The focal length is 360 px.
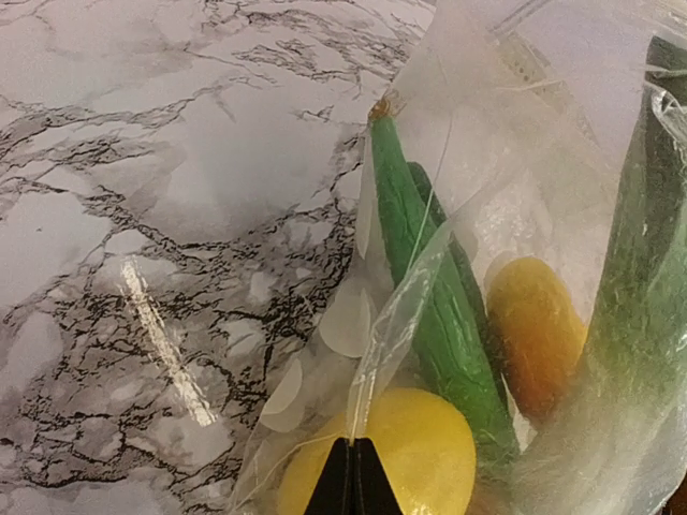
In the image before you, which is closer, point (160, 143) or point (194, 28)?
point (160, 143)

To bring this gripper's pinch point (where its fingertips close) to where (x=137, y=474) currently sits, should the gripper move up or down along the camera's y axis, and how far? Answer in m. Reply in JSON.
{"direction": "down", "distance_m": 0.022}

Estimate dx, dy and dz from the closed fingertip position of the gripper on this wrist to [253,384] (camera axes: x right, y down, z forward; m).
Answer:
(-0.040, -0.004, 0.046)

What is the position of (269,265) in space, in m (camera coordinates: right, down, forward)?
(-0.037, 0.000, 0.162)

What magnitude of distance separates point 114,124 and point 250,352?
0.398 feet

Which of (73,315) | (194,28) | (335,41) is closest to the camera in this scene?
(73,315)

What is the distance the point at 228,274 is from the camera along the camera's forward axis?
14.8 cm

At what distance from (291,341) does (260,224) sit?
0.056m

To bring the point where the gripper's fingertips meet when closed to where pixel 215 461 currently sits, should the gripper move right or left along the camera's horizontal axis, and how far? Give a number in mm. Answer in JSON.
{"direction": "left", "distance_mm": 53}

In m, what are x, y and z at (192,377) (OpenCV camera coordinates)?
(-0.060, 0.043, 0.125)

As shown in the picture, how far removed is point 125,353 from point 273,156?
0.399ft

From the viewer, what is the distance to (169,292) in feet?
0.429

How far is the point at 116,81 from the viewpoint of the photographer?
140 mm

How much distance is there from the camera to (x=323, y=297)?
173 millimetres

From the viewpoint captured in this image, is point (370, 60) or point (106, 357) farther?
point (370, 60)

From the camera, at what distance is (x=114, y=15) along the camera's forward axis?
0.146 m

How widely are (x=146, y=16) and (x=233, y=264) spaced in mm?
167

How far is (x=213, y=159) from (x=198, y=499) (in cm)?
14.9

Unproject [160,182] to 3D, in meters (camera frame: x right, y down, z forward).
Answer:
(-0.083, -0.036, 0.141)

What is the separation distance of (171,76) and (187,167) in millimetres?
60

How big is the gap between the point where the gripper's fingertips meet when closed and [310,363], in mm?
67

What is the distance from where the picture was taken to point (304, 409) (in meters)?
0.147

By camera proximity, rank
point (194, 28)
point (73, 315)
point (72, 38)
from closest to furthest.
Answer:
1. point (73, 315)
2. point (72, 38)
3. point (194, 28)

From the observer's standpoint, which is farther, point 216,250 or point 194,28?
point 194,28

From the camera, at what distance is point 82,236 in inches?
4.51

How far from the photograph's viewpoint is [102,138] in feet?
0.424

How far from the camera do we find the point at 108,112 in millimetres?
134
